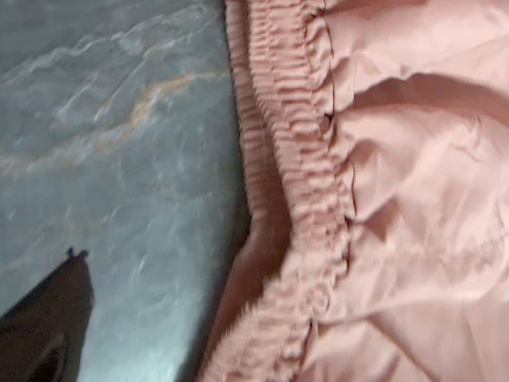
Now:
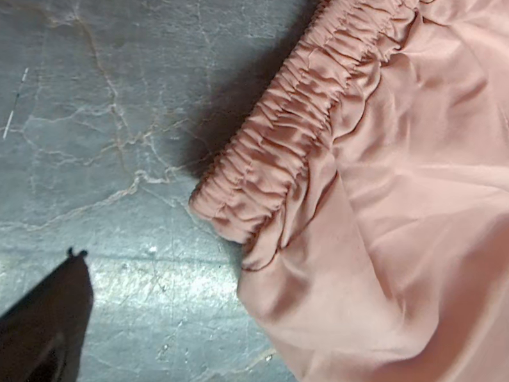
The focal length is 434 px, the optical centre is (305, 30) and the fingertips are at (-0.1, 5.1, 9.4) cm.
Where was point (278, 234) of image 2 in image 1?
out of view
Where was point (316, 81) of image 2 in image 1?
out of view
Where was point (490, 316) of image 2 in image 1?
out of view
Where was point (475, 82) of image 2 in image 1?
[386, 364]
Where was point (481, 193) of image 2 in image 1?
out of view
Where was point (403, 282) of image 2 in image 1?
out of view
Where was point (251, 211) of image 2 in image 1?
out of view
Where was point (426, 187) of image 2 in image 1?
out of view
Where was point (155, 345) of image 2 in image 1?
out of view
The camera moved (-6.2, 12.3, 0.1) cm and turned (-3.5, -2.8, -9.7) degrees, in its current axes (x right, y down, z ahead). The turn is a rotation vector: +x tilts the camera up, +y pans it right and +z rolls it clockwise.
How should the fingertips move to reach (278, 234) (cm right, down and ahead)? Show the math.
In image 1: out of view, so can't triangulate
Depth ≈ 16.6 cm
Right of the camera ≈ -1.0 cm
Down from the camera ≈ 7.3 cm
From the fingertips = (right, down, depth) - fingertips = (-1.0, 7.3, 16.6) - (-0.1, 5.1, 9.4) = (-0.9, 2.2, 7.2) cm
Between the fingers? no
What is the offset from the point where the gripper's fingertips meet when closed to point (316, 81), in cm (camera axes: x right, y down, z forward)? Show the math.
In image 1: out of view, so can't triangulate
Depth ≈ 19.3 cm
Right of the camera ≈ 0.5 cm
Down from the camera ≈ 2.1 cm
From the fingertips = (right, down, depth) - fingertips = (0.5, 2.1, 19.3) - (-0.1, 5.1, 9.4) = (0.6, -3.0, 9.9) cm
Between the fingers? no
